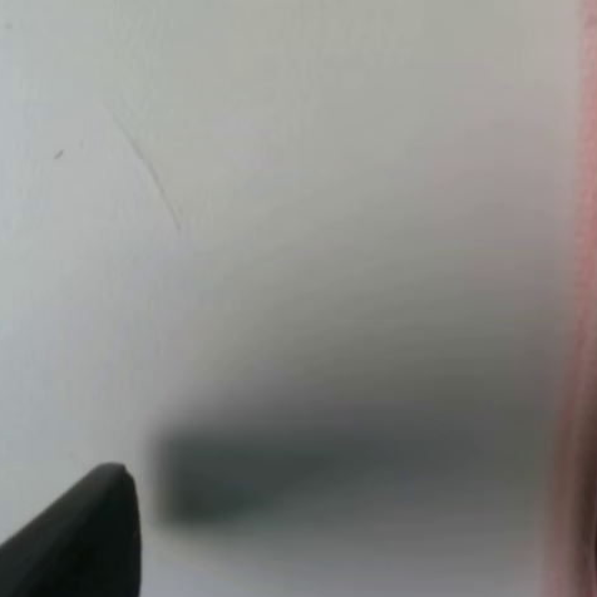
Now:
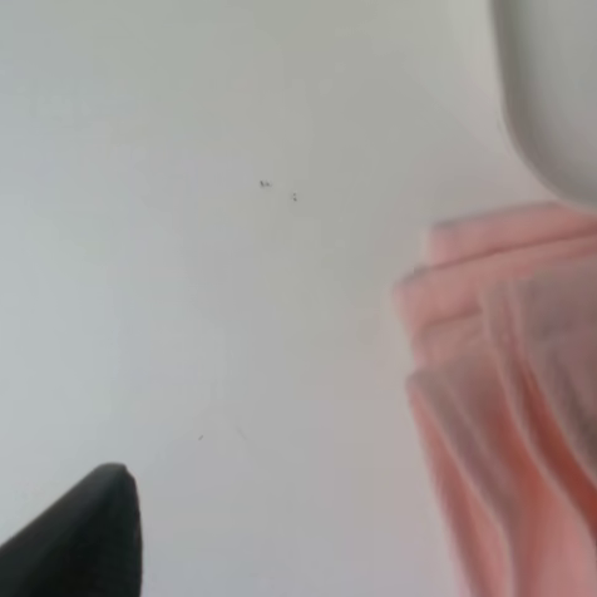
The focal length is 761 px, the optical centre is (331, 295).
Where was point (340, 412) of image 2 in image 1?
[363, 132]
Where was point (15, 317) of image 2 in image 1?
out of view
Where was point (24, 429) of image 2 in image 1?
out of view
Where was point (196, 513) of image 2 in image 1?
[48, 310]
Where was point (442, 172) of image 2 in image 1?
out of view
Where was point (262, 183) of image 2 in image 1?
out of view
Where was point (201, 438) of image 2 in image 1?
[59, 156]
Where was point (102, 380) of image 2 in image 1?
out of view
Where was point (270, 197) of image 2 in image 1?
out of view
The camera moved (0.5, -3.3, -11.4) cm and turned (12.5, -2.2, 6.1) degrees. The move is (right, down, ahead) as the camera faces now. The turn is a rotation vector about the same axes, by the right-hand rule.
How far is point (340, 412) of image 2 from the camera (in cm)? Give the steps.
In image 1: (363, 132)
Lens distortion: small
With the camera's turn undone = (363, 132) rotated by (-12.5, 2.2, -6.1) degrees = (383, 296)
Disparity in y = 296 − 412 = -116 px
Pixels from centre = 296 − 295 = 1 px
Depth = (focal length × move down − pixels from centre × move ahead) / disparity = (761 × (-3.3) − 1 × (-11.4)) / (-116) = (-2511.3 − (-11.4)) / (-116) = -2499.9 / (-116) = 21.6 cm
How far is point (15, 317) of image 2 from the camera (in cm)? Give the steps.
In image 1: out of view, so can't triangulate
Depth ≈ 21.4 cm
